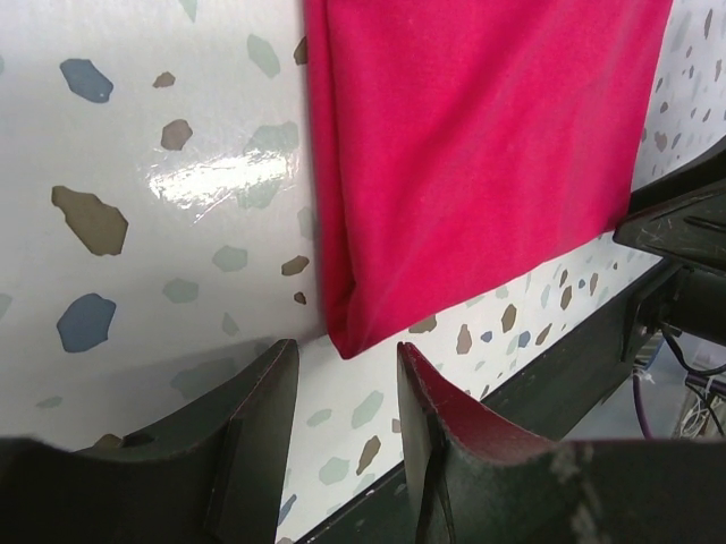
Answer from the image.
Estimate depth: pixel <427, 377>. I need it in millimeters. I'd estimate 106 millimeters.
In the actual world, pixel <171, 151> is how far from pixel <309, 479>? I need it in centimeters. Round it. That's roughly 14 centimeters.
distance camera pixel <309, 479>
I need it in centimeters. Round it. It's 19 centimeters away.
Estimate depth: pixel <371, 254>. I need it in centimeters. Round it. Estimated at 14 centimeters.
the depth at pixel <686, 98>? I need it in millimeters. Depth: 327 millimeters.
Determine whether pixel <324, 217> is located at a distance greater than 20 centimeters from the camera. no
